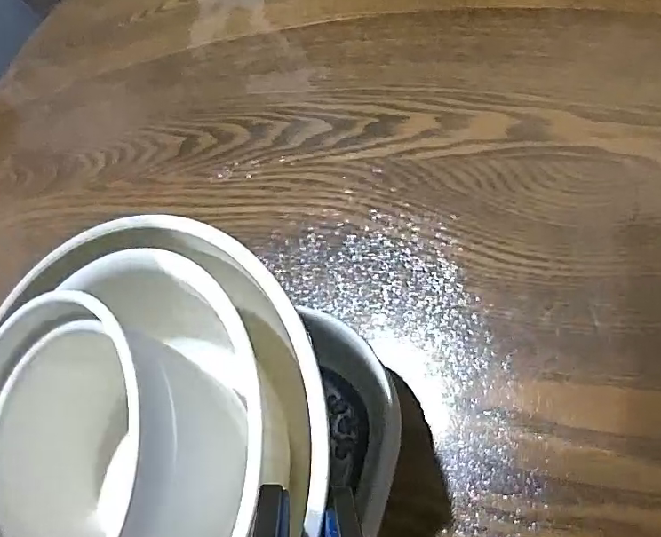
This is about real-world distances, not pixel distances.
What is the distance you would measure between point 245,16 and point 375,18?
9.0 cm

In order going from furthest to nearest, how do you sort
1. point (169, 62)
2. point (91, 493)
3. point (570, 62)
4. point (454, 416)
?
point (169, 62)
point (570, 62)
point (454, 416)
point (91, 493)

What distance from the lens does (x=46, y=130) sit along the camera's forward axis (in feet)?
1.145

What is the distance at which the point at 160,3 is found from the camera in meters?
0.375

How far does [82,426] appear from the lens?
0.152 m

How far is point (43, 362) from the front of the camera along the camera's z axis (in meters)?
0.145

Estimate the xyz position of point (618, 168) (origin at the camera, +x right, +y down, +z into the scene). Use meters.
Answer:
(0.113, -0.043, 0.193)

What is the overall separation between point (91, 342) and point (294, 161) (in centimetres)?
13.5

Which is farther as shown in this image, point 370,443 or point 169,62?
point 169,62

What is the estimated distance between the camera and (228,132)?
0.271m

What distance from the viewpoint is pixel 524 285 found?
18.5 cm

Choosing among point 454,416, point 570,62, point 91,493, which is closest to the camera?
point 91,493

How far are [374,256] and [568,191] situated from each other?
8.0cm

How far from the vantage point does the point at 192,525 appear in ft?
0.359

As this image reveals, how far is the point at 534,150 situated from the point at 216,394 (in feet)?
0.520

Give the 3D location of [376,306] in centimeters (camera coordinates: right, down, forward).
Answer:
(1.7, 1.4, 20.0)

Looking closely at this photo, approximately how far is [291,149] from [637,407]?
7.10 inches

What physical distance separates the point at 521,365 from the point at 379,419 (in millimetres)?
53

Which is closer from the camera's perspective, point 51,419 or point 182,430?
point 182,430

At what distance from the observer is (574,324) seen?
0.173 m

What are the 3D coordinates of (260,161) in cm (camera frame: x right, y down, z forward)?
(-3.2, -5.1, 25.4)

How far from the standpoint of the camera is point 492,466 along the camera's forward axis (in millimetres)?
161

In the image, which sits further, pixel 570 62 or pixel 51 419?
pixel 570 62
